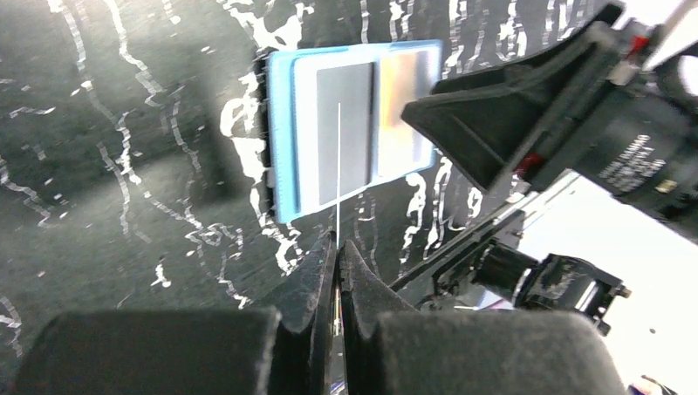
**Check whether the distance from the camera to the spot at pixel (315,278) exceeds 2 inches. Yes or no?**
Yes.

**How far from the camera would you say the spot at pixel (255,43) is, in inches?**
7.8 inches.

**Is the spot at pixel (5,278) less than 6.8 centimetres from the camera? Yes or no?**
No.

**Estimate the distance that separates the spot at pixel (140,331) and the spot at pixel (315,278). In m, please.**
0.066 metres.

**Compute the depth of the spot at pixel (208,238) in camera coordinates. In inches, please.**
8.6 inches.

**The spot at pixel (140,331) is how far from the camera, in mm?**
32 millimetres.

